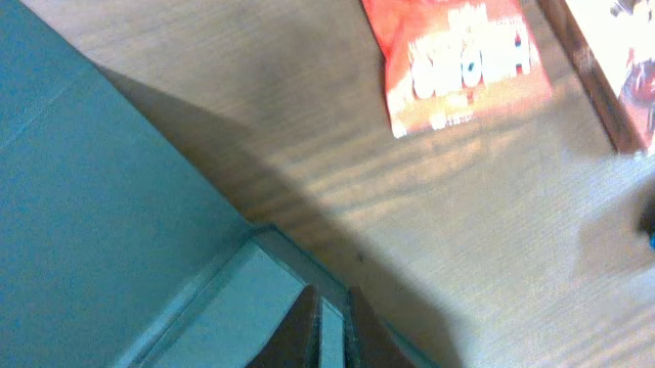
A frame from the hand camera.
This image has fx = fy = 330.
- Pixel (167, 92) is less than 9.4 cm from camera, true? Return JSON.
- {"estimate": false}
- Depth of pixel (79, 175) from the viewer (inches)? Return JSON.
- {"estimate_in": 8.5}
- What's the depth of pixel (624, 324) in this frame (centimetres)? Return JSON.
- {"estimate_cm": 23.1}
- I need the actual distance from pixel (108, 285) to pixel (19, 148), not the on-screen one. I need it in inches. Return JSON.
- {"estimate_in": 4.2}
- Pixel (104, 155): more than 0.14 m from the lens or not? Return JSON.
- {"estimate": true}
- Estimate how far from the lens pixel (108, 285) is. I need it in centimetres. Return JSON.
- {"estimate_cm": 21.0}
